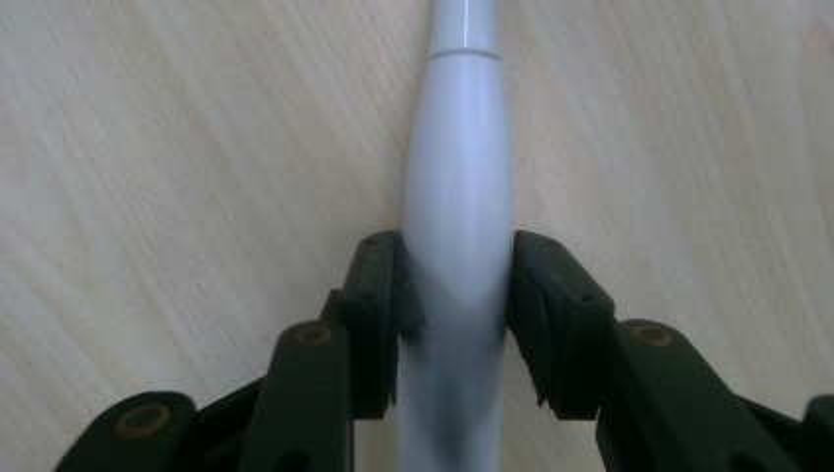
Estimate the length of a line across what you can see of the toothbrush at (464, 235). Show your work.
True size ≈ 2.1 cm
Opposite edges: (404, 234), (510, 237)
Size in pixels = sqrt((510 - 404)^2 + (237 - 234)^2) = 106 px
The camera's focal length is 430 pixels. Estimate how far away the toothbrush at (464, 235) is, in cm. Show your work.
Depth = focal length * true size / size in pixels = 430 * 2.1 / 106 = 8.5 cm
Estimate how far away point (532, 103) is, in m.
0.109
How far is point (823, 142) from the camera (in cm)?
11.4
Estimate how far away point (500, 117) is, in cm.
8.3
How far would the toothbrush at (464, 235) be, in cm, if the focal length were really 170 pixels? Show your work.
Depth = focal length * true size / size in pixels = 170 * 2.1 / 106 = 3.4 cm
